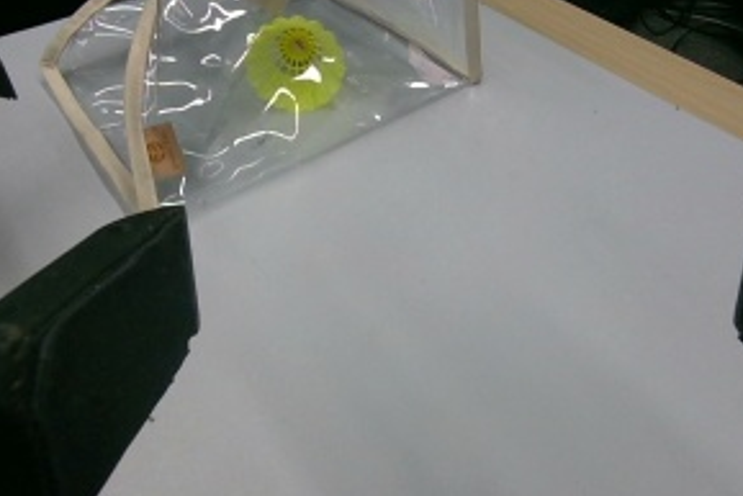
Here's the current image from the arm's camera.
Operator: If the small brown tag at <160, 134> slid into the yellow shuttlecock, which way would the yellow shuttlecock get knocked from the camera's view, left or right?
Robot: right
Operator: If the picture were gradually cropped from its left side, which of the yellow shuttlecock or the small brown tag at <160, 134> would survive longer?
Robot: the yellow shuttlecock
